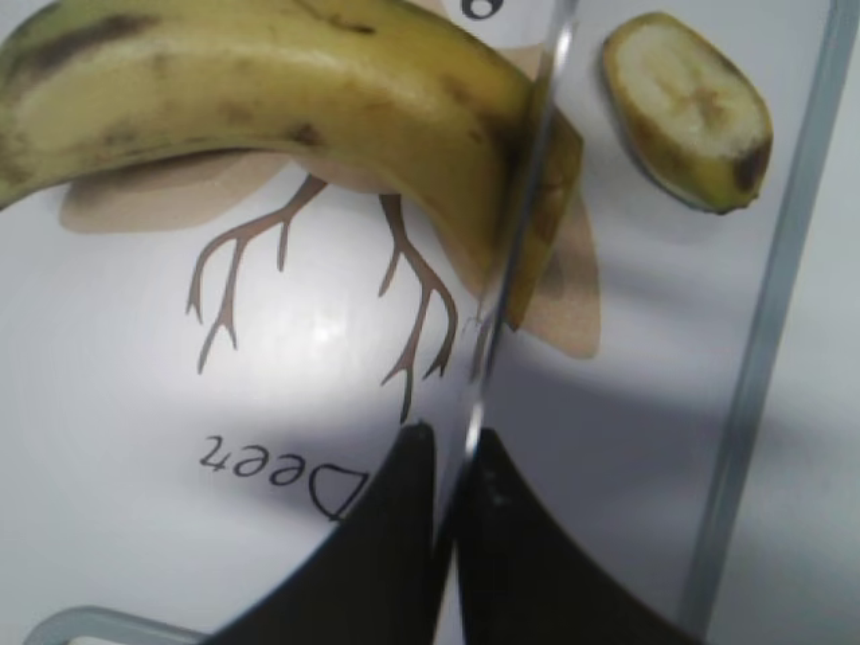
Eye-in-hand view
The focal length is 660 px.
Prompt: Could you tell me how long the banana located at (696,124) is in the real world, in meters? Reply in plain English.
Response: The physical length of the banana located at (696,124) comes to roughly 0.049 meters.

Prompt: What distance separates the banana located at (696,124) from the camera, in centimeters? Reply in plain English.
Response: The range from the camera to the banana located at (696,124) is 14.9 centimeters.

